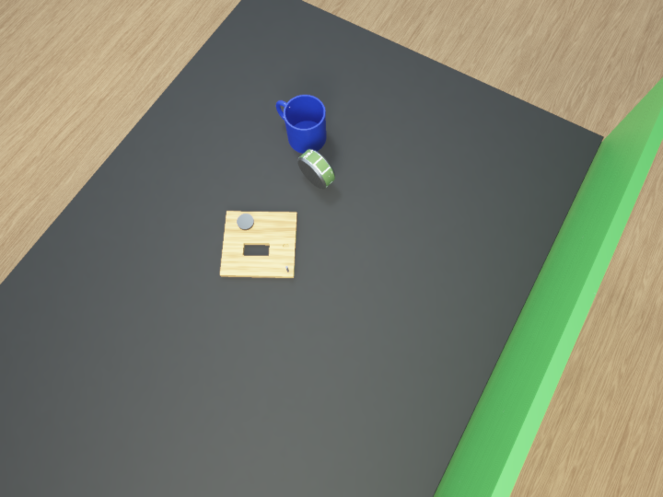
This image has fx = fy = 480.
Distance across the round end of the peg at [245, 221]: 3.6 cm
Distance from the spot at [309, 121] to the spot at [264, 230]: 28.6 cm
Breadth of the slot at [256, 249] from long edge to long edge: 2.8 cm
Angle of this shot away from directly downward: 20°
